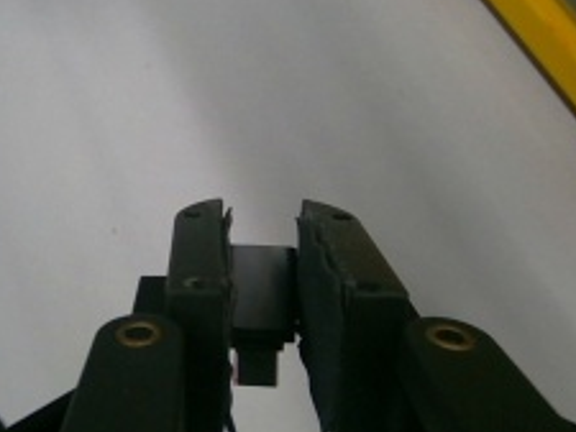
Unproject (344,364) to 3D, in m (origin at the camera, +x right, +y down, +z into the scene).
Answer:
(0.007, 0.020, 0.078)

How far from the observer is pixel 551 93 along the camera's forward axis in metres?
0.239

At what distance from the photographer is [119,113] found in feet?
0.727

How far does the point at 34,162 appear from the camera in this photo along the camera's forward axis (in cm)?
21.2

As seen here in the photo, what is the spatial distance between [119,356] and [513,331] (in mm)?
174

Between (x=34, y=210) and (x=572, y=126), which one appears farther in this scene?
(x=572, y=126)

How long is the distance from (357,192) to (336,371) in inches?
5.67

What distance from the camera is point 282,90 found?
0.756 ft

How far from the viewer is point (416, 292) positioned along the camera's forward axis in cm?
20.8

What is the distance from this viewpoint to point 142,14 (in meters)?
0.238

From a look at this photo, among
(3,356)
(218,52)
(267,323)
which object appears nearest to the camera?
(267,323)

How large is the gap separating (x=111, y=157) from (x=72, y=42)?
60 mm

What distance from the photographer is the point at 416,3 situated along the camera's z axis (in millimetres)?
249

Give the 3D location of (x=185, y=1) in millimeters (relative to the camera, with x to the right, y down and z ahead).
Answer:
(-46, -96, 242)

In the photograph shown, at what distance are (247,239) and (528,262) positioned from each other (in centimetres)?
10.2

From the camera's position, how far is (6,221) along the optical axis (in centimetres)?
20.3

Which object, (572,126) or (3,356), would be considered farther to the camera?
(572,126)

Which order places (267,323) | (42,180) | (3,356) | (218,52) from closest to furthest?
(267,323) < (3,356) < (42,180) < (218,52)

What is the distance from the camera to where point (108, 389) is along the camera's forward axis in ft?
0.193

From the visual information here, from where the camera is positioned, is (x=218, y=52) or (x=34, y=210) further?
(x=218, y=52)

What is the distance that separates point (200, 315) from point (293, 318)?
0.080 ft

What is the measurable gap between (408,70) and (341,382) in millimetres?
184

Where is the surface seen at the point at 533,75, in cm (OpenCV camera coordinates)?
(9.8, -5.7, 24.1)
